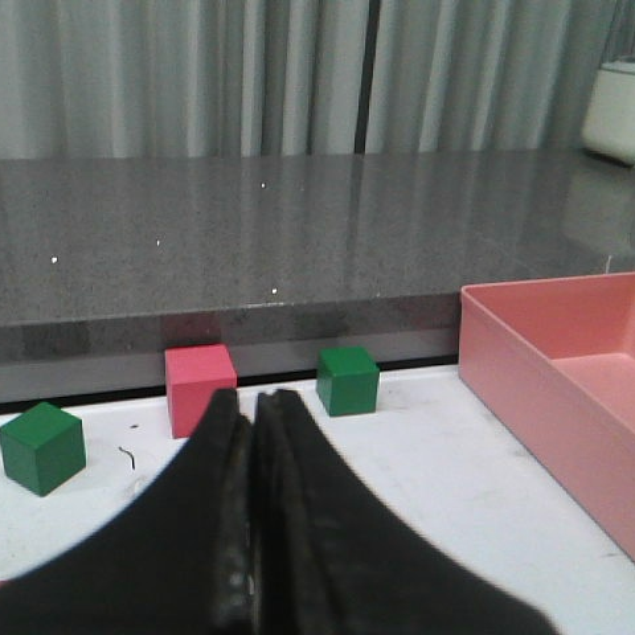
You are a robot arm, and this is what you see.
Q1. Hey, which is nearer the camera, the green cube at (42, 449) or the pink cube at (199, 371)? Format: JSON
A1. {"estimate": "green cube"}

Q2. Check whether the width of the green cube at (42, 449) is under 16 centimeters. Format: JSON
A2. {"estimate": true}

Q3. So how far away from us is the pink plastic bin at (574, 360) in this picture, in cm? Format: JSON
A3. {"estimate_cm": 75.8}

